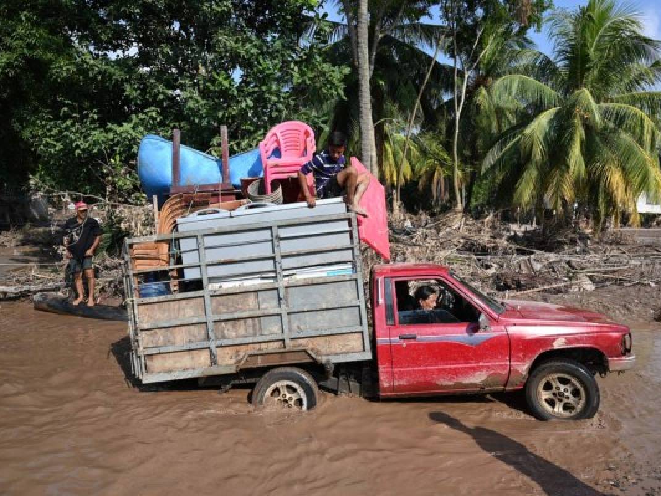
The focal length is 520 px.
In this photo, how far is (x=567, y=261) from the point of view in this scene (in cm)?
1150

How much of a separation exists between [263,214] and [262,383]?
1.68 metres

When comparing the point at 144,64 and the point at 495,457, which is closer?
the point at 495,457

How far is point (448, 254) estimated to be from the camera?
1085cm

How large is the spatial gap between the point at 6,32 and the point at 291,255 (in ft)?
43.4

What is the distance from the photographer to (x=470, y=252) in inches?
515

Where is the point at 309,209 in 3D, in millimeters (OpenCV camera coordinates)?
(-216, -385, 5211)

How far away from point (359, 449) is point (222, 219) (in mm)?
2548

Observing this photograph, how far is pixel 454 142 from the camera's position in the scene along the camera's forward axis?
2182cm

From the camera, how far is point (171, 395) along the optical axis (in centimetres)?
565

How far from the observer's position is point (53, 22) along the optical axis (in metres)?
12.2

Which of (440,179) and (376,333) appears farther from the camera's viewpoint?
(440,179)

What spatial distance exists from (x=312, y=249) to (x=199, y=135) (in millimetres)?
6519

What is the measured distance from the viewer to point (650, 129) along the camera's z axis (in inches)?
540

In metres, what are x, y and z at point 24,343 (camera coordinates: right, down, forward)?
(-4.58, 1.43, 7.75)

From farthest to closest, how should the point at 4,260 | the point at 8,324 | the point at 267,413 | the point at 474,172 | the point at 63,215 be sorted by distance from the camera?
the point at 474,172 → the point at 63,215 → the point at 4,260 → the point at 8,324 → the point at 267,413

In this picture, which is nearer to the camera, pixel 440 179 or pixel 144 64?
pixel 144 64

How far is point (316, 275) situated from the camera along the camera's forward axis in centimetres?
513

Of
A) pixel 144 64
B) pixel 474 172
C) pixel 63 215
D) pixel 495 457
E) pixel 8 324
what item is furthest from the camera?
pixel 474 172

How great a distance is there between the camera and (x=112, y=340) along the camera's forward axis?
7797mm

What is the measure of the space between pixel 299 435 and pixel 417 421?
1.16 meters

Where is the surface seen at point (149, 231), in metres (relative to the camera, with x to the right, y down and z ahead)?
(-3.55, -0.32, 10.13)

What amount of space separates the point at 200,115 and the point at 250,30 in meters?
2.28
